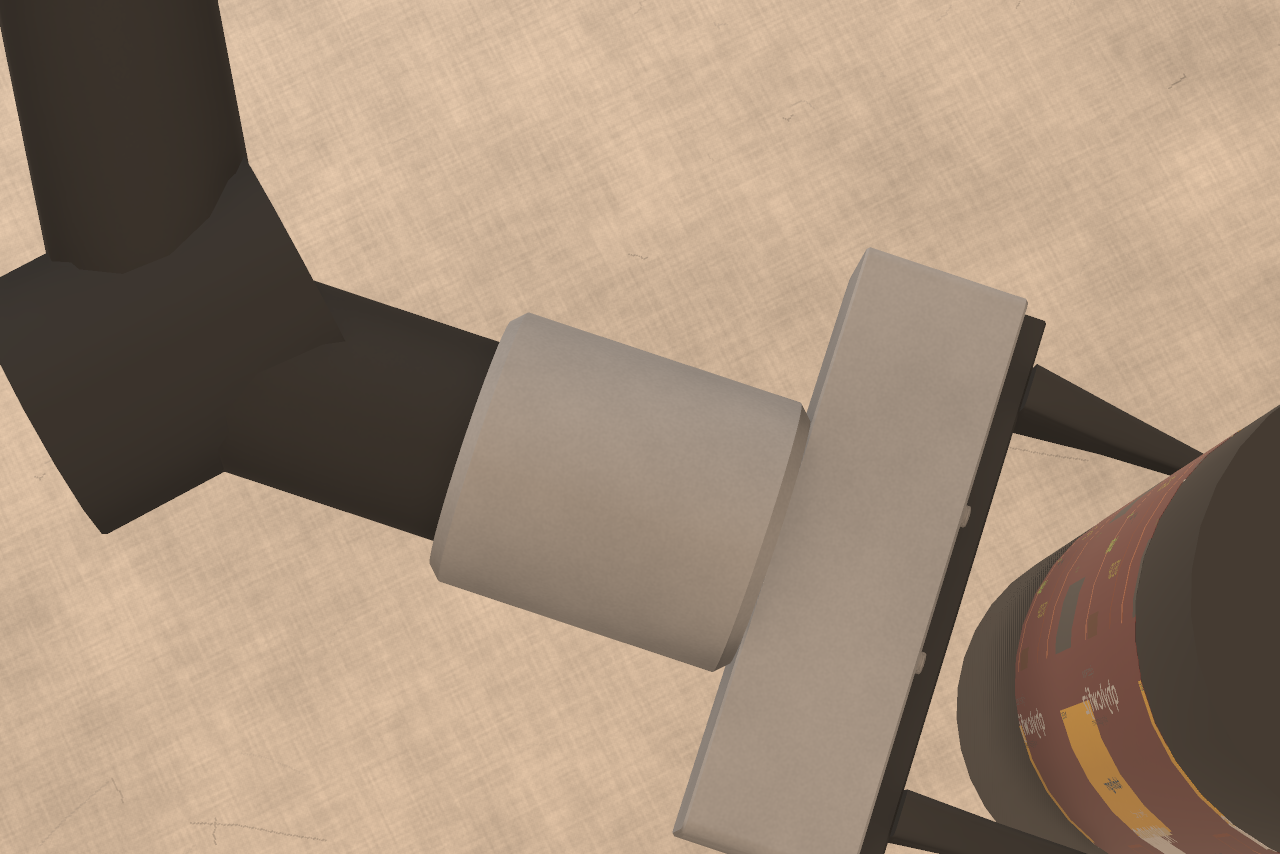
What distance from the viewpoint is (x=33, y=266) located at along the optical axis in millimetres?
605

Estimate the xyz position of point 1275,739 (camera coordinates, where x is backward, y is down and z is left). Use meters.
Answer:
(-0.459, 0.052, -0.106)

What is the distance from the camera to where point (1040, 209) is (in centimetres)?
94.4

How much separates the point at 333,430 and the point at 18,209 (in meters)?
0.387

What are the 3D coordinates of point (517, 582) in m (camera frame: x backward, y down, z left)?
(-0.599, 0.034, 0.027)

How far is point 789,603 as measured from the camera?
23.57 inches

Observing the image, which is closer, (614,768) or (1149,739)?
(1149,739)

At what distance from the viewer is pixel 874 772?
59.3 cm

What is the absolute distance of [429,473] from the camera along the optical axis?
59.6cm

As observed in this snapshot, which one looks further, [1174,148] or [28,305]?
[1174,148]

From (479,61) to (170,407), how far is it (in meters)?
0.389

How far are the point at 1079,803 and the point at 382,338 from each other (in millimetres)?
180

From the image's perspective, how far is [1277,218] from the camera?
0.943m

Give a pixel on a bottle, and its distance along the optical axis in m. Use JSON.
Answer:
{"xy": [1142, 671], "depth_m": 0.498}

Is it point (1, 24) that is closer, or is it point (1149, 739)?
point (1149, 739)

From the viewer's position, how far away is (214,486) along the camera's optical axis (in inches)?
36.38

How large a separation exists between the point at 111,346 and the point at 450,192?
36.8cm

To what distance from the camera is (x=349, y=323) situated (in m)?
0.602
